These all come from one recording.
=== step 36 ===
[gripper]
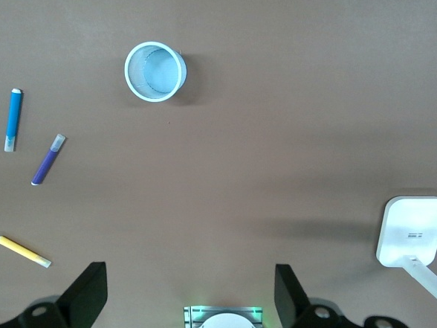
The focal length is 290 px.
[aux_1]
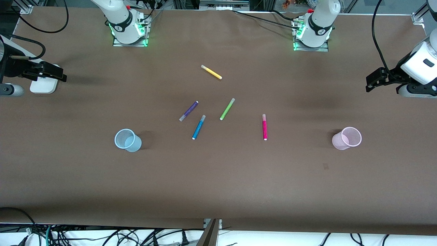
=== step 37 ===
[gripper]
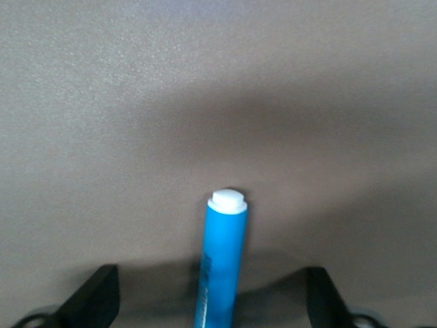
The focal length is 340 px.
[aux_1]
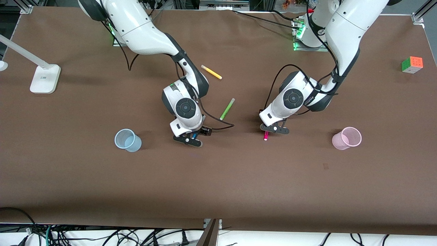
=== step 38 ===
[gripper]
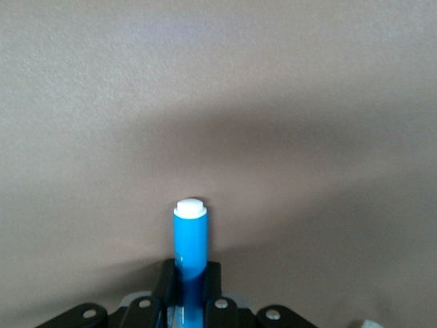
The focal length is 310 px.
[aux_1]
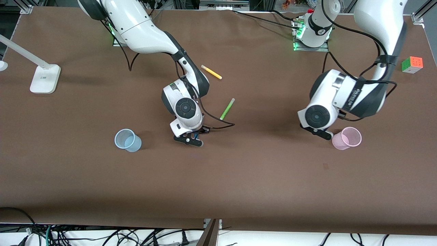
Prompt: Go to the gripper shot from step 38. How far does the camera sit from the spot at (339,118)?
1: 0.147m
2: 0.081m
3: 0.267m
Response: 1

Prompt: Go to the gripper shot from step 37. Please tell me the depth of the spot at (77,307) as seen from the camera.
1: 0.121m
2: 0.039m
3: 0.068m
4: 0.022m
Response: 1

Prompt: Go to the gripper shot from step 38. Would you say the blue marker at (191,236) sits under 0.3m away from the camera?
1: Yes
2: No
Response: 1

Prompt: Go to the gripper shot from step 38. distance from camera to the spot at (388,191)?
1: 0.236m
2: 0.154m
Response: 2

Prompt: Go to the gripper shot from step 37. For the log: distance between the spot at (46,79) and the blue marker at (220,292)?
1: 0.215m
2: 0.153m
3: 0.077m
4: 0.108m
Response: 4

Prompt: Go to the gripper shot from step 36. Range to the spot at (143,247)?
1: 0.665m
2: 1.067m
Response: 1

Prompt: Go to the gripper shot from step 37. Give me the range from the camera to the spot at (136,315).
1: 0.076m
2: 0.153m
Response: 2

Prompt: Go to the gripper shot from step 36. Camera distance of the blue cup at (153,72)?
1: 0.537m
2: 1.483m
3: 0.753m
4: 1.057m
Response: 1

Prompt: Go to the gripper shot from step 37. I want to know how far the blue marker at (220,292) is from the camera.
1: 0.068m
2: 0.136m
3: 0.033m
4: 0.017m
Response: 2

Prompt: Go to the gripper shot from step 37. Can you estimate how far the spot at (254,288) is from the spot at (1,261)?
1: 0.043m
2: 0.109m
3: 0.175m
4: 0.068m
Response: 2

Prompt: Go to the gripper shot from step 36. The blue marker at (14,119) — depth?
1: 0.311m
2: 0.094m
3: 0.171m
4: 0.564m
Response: 4

